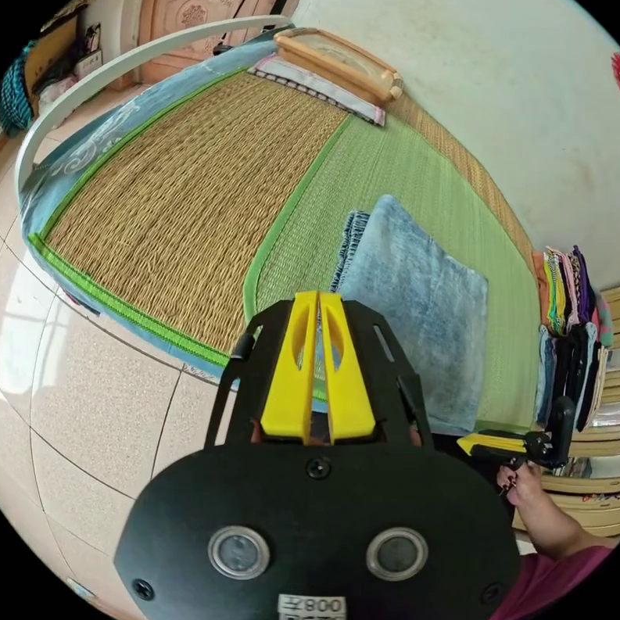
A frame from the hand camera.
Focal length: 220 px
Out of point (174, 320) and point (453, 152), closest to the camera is point (174, 320).
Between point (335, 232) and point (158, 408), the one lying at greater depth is point (158, 408).
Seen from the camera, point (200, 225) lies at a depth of 420 millimeters.
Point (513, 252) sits 1072 millimeters from the camera.
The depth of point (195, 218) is 418 millimeters.
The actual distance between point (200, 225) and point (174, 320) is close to 206 millimeters.
